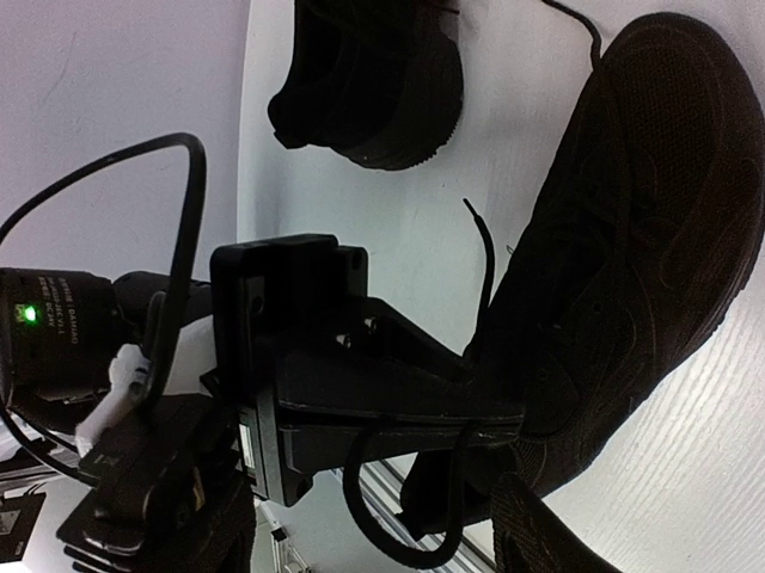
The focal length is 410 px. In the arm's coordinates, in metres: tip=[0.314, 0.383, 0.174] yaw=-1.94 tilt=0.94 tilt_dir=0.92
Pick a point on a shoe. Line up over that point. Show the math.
Shoe: at (371, 92)
Spot straight below the gripper: (498, 426)
Gap right in the image ≈ -0.129 m
Gap up in the image ≈ 0.130 m
Image right, in the arm's axes = (cos(yaw), sin(yaw)) = (cos(-1.94), sin(-1.94)) = (-0.361, -0.933)
Image up, in the arm's axes = (-sin(yaw), cos(yaw)) = (0.933, -0.361)
Move = gap right × image right + gap up × image up = -0.129 × (-0.361, -0.933) + 0.130 × (0.933, -0.361) = (0.168, 0.073) m
New position = tip + move = (0.314, 0.383) + (0.168, 0.073) = (0.482, 0.456) m
Distance to move = √(0.168² + 0.073²) = 0.183 m
Lined up already (within 0.02 m)? 0.183 ≥ 0.02, so no
